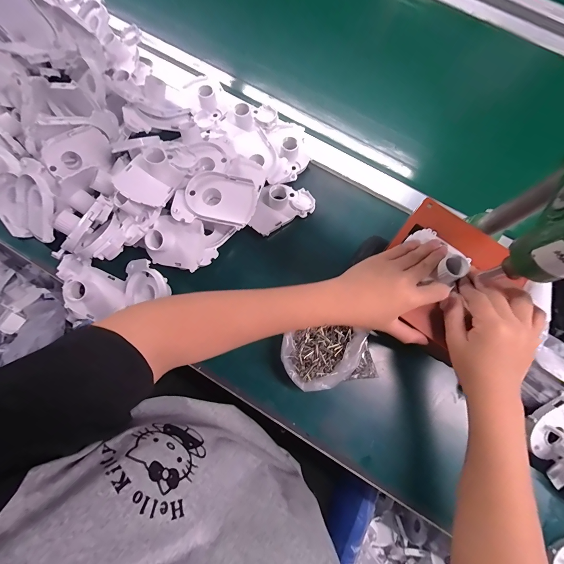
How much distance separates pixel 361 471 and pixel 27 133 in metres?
0.595

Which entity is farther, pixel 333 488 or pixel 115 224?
pixel 333 488

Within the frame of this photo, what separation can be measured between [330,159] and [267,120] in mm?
118

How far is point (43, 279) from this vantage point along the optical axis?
23.95 inches

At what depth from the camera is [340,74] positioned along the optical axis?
1.206 m

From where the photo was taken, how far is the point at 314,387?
34.2 cm

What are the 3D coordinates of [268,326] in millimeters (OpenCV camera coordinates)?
(-14, 47, 307)

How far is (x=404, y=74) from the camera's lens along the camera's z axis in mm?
1187

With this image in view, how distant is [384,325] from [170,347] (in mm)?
225

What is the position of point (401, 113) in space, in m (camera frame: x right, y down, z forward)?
(0.522, -0.734, 1.267)

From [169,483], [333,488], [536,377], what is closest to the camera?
[169,483]

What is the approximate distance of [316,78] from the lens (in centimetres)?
121.9

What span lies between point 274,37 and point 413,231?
1157 millimetres

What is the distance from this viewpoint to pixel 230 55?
1.144 m

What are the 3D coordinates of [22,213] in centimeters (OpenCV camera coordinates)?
(-35.3, -9.3, 39.5)

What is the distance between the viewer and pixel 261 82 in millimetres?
1210

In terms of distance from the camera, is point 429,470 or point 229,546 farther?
point 429,470

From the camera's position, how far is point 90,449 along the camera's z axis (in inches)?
8.59

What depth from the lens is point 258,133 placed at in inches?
17.03

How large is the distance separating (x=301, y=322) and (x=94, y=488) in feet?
0.686

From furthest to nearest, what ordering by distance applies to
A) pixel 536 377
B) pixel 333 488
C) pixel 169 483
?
pixel 333 488 → pixel 536 377 → pixel 169 483

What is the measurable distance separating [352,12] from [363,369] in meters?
1.308

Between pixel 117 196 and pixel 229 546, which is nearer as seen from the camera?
pixel 229 546
